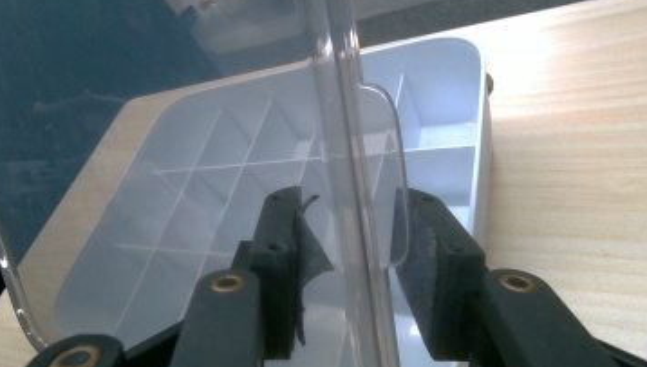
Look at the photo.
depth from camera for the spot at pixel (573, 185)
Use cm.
28 cm

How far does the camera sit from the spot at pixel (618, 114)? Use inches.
11 in

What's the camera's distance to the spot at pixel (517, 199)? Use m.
0.30 m

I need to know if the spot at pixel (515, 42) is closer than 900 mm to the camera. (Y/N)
Y

